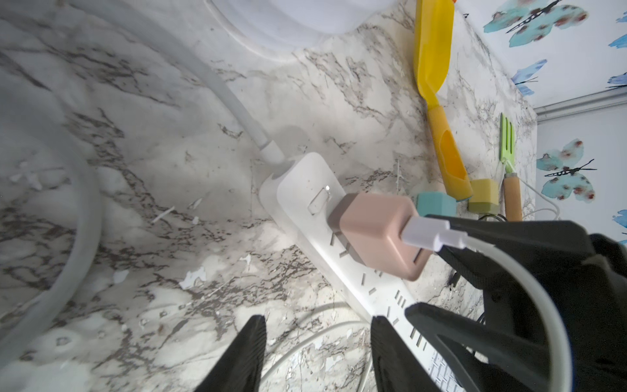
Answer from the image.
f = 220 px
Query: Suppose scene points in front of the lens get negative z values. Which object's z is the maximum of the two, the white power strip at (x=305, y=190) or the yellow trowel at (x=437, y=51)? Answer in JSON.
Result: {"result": "the white power strip"}
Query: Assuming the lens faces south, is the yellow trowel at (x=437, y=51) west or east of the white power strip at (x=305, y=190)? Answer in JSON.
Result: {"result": "west"}
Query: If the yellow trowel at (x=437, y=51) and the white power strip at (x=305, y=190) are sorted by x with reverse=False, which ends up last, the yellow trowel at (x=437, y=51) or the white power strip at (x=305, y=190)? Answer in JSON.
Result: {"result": "the yellow trowel"}
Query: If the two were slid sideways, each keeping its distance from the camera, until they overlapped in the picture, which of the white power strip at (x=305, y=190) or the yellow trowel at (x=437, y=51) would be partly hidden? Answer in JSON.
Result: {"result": "the yellow trowel"}
